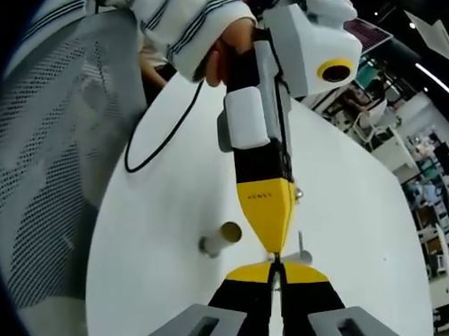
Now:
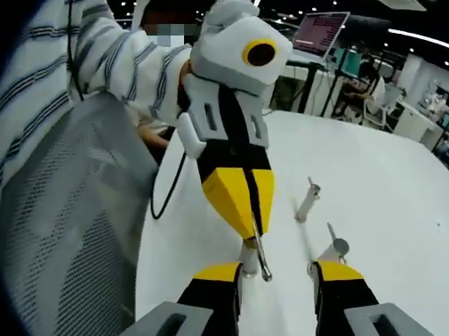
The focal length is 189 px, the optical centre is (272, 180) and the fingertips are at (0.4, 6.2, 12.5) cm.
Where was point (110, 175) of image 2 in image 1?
[94, 94]
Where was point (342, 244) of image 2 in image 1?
[308, 257]
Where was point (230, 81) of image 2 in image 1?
[290, 75]
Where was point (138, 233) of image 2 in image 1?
[104, 177]
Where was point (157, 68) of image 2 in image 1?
[196, 7]
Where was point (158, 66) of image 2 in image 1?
[199, 4]
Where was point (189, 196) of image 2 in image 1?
[172, 160]
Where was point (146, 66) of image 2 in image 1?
out of view
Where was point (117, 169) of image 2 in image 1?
[103, 91]
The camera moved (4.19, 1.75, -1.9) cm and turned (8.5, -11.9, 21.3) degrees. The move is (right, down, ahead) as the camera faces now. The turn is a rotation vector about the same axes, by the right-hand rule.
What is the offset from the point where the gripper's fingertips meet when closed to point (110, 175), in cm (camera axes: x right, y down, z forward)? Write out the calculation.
In image 1: (94, 94)
Lens distortion: too large to triangulate
Depth by eye ≈ 18.4 cm
Right of the camera ≈ -21.7 cm
Down from the camera ≈ -0.6 cm
From the fingertips = (right, down, depth) − fingertips = (-21.7, -0.6, 18.4) − (0.4, 6.2, 12.5) = (-22.1, -6.8, 5.9) cm
Is that point where the fingertips would close? no
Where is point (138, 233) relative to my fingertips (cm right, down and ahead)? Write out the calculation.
In image 1: (104, 177)
Lens distortion: too large to triangulate
Depth by eye ≈ 21.0 cm
Right of the camera ≈ -19.0 cm
Down from the camera ≈ 7.5 cm
From the fingertips = (right, down, depth) − fingertips = (-19.0, 7.5, 21.0) − (0.4, 6.2, 12.5) = (-19.4, 1.3, 8.5) cm
Is that point where the fingertips would close? no
